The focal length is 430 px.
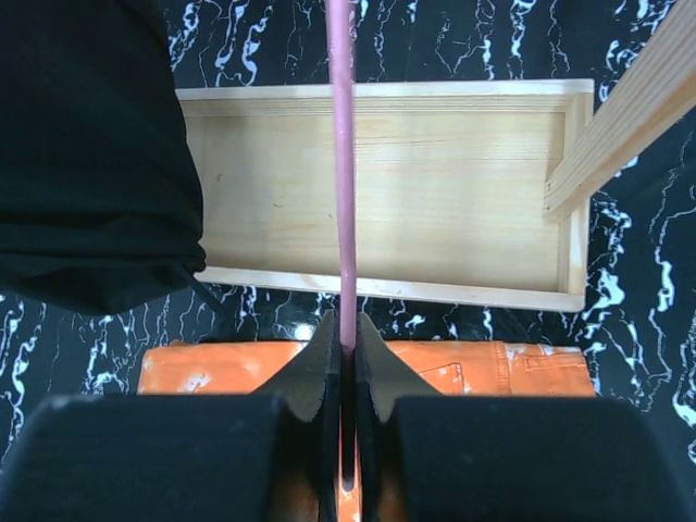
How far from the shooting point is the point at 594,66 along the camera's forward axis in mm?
479

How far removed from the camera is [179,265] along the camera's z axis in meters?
0.341

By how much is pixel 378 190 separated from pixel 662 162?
1.009ft

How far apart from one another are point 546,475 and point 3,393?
0.779m

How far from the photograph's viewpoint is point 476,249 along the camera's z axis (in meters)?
0.479

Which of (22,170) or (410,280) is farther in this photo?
(410,280)

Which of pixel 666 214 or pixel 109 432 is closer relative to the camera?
pixel 109 432

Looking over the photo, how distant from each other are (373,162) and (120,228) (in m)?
0.304

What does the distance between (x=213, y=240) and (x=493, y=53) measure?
1.358ft

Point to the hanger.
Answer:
(342, 163)

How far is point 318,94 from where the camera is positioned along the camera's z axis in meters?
0.493

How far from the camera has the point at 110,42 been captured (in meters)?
0.310

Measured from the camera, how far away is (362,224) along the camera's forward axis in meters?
0.510

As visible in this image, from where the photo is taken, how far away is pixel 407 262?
49.4 cm

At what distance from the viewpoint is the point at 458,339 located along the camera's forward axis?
47.6 cm

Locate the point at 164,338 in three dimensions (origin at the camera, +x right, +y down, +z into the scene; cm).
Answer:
(-24.5, 9.5, 55.3)

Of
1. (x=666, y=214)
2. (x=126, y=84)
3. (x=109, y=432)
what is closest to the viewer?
(x=109, y=432)

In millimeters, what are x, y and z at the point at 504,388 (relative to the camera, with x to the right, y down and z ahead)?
(153, 124, 429)
